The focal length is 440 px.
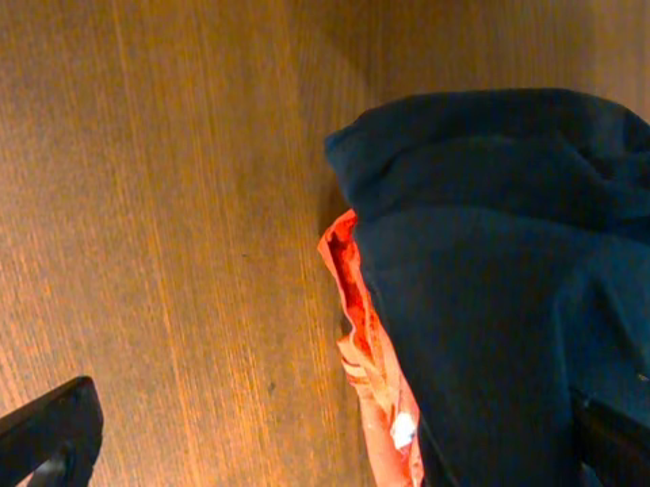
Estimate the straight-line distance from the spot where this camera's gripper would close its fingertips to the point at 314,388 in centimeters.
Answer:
20.3

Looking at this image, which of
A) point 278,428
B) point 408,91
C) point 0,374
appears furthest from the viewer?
point 408,91

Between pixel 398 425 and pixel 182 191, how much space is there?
20.0 cm

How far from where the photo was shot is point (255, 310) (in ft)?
0.88

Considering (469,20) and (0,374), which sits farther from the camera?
(469,20)

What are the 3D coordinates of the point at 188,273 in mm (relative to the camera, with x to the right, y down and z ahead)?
(-78, 17, 250)

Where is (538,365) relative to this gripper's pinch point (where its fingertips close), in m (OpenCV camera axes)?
(0.047, -0.008, -0.003)

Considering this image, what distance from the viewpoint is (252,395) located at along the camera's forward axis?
10.64 inches

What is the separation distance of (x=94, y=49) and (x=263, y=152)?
0.10 metres

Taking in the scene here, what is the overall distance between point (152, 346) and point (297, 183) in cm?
12.8

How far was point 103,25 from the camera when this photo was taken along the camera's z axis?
8.81 inches

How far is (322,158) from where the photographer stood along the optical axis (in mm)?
281

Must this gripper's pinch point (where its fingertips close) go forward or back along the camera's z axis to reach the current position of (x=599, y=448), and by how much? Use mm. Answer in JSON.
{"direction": "back", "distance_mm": 23}

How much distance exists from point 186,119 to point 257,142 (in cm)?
4.3

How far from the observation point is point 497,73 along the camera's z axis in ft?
1.11

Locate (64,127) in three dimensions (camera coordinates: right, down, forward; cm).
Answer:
(-13.3, -5.9, 21.9)

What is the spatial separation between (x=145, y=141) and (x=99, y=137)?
2.3 centimetres

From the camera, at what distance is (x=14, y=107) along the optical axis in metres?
0.21

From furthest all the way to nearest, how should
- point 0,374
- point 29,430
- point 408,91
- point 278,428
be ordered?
point 408,91 → point 278,428 → point 0,374 → point 29,430

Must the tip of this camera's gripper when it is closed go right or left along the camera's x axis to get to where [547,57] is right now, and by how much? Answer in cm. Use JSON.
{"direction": "right", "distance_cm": 18.5}

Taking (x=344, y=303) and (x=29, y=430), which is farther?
(x=344, y=303)

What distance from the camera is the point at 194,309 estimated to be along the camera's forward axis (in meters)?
0.25

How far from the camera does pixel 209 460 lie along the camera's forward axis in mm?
261

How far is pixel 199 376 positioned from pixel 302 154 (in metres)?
0.15

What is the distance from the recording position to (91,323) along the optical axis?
23.0cm

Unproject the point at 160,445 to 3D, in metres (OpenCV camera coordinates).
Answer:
(-0.095, 0.116, 0.249)
